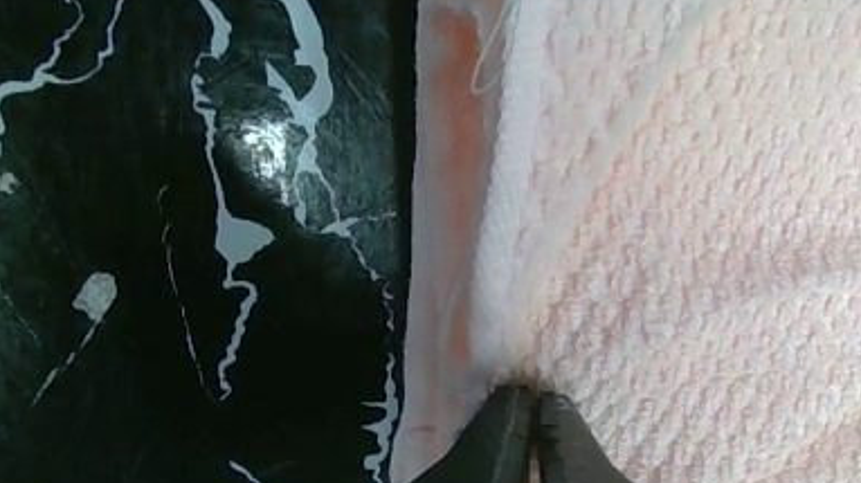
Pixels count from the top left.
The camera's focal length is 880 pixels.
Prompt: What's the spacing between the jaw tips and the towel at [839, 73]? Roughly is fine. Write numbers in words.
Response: eight centimetres

